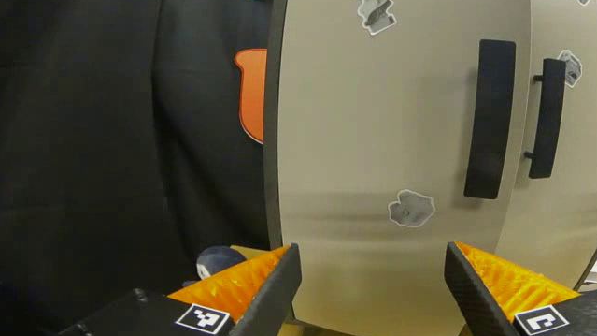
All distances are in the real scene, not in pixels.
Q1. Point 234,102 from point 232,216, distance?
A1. About 40.6 cm.

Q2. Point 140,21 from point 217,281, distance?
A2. About 81.6 cm.

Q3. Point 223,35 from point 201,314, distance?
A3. About 83.9 cm.

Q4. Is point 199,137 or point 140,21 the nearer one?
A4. Point 140,21.

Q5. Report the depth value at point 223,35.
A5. About 75.9 cm.

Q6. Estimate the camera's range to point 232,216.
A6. About 95.7 cm.

